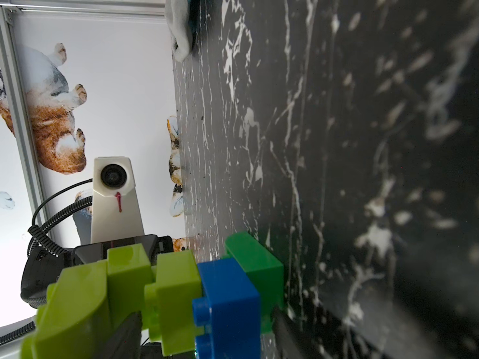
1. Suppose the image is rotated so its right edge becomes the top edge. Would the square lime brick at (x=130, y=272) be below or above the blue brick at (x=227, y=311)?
below
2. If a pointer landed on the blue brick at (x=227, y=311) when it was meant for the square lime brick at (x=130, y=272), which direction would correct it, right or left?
left
